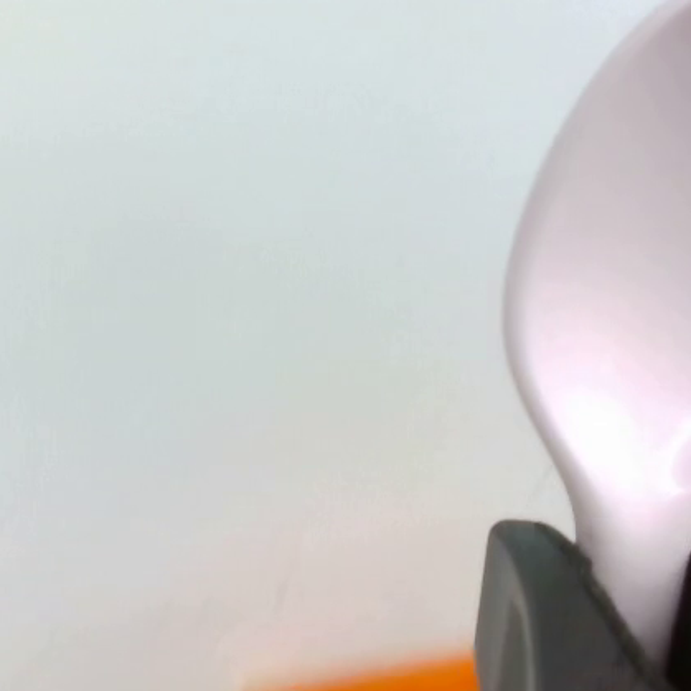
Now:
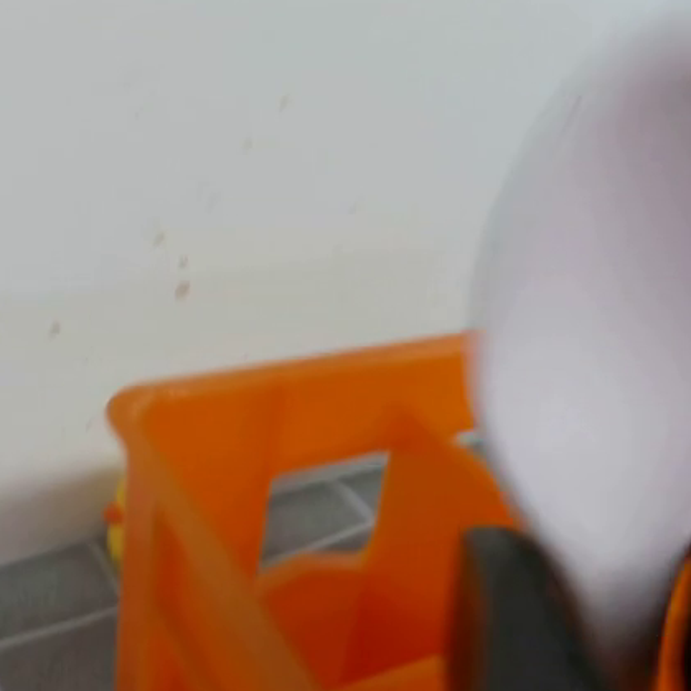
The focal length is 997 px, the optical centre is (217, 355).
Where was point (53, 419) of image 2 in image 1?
[184, 669]
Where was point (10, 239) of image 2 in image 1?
[159, 563]
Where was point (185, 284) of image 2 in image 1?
[269, 578]
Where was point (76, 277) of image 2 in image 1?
[199, 581]
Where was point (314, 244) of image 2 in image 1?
[357, 545]
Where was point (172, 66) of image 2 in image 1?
[256, 458]
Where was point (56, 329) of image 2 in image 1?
[186, 612]
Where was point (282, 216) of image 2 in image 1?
[333, 531]
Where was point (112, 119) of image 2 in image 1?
[221, 490]
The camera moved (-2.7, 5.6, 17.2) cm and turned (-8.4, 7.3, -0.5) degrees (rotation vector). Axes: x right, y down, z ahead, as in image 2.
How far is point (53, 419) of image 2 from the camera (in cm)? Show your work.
Same point in image 1: (184, 669)
Lens distortion: small
With the camera's turn undone = (184, 669) rotated by (8.4, -7.3, 0.5) degrees = (57, 516)
Disparity in y = 516 - 419 = 97 px
Pixels from centre = 516 - 355 = 161 px
Depth = (focal length × move down - pixels from centre × move ahead) / disparity = (997 × 5.6 - 161 × 17.2) / 97 = (5583.2 - 2769.2) / 97 = 2814 / 97 = 29.0 cm
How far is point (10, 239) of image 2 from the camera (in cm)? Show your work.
Same point in image 1: (159, 563)
Lens distortion: small
With the camera's turn undone = (159, 563) rotated by (8.4, -7.3, 0.5) degrees = (31, 415)
Disparity in y = 415 - 239 = 176 px
Pixels from centre = 415 - 355 = 60 px
Depth = (focal length × move down - pixels from centre × move ahead) / disparity = (997 × 5.6 - 60 × 17.2) / 176 = (5583.2 - 1032) / 176 = 4551.2 / 176 = 25.9 cm
